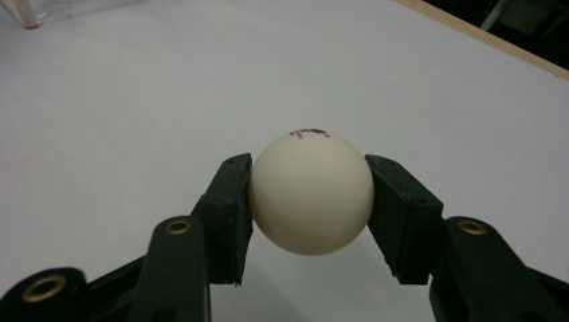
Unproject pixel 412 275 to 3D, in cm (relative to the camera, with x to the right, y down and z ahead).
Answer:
(3.3, 3.0, 7.5)

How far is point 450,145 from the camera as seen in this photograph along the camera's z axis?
0.219 m

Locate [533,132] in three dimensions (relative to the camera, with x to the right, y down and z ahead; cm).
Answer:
(20.7, -2.4, 24.0)

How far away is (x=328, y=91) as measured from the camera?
0.240 m

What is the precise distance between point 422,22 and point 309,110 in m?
0.220

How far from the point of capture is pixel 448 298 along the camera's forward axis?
0.210ft

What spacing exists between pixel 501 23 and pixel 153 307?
5.463 feet

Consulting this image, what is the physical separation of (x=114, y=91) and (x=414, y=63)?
263mm

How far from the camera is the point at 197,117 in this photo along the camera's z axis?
0.674 ft

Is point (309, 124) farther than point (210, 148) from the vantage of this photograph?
Yes

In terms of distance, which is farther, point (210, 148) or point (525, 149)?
point (525, 149)

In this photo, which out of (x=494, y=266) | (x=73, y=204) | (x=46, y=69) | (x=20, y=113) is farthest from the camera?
(x=46, y=69)

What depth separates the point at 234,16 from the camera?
29.6 cm

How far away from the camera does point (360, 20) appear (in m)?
0.322

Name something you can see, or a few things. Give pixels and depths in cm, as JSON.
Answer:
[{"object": "white ball", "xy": [312, 193], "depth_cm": 7.5}]

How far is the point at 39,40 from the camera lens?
0.772 ft

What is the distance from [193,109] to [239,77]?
5.1cm

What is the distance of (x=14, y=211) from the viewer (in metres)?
0.150
